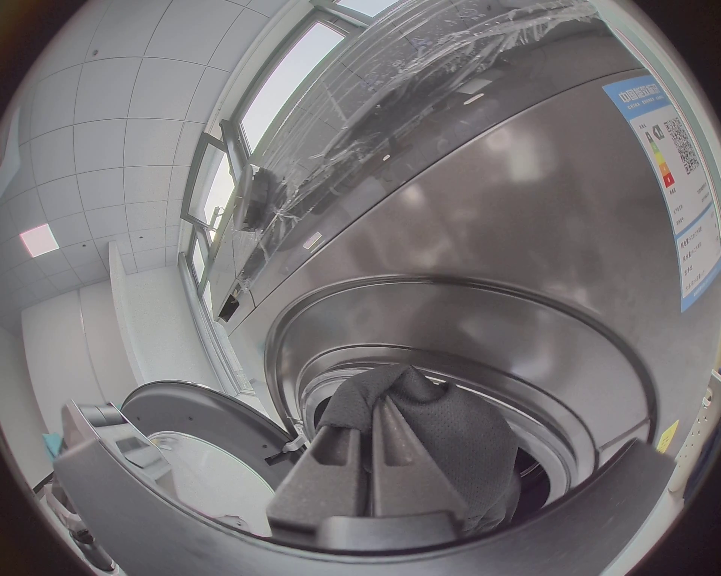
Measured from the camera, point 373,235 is 99 mm away.
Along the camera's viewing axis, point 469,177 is 67 mm out.
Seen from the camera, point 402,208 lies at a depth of 87 mm.
